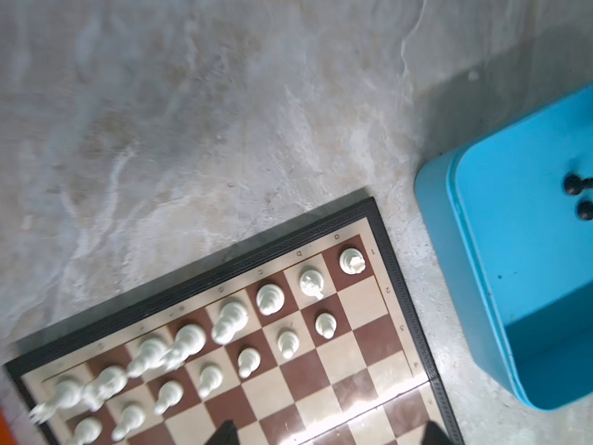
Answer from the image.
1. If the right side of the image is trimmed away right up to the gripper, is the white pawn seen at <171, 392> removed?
No.
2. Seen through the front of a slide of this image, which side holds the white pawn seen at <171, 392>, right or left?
Left.
